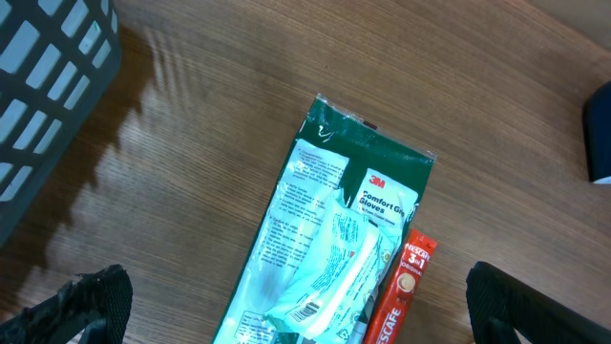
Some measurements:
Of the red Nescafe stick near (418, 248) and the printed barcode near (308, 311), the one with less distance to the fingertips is the printed barcode.
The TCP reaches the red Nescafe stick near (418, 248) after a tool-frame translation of 11.0 cm right, 12.8 cm down and 16.8 cm forward.
